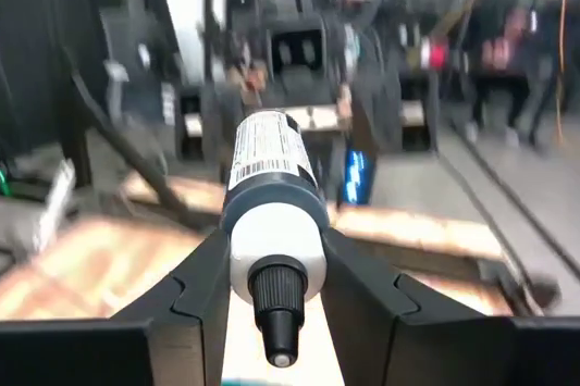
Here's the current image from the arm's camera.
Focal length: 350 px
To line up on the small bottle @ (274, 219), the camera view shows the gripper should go up.
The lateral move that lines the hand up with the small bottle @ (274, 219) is 0.3cm to the left.
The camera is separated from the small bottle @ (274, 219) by 9.6cm.
